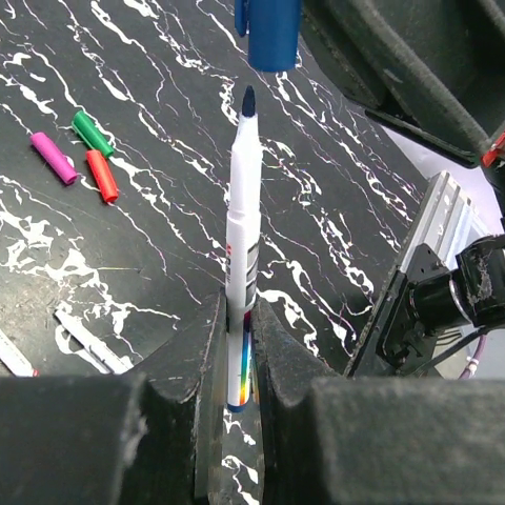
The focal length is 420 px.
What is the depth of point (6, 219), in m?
0.281
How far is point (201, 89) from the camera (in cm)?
43.5
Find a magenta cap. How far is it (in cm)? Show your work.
Position in the image: (42, 142)
Endpoints: (34, 134), (74, 181)
Apparent span = √((74 - 34)² + (181 - 134)²) = 62 px
True span ≈ 4.4 cm
Distance from the camera = focal length × true span / apparent span = 420 × 4.4 / 62 = 29.8 cm
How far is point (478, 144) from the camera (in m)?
0.112
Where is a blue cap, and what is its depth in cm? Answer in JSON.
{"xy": [270, 21], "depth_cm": 8.5}
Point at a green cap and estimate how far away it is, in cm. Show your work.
Position in the image: (84, 126)
Endpoints: (74, 114), (108, 156)
Apparent span = √((108 - 74)² + (156 - 114)²) = 54 px
True span ≈ 4.2 cm
Distance from the camera = focal length × true span / apparent span = 420 × 4.2 / 54 = 32.7 cm
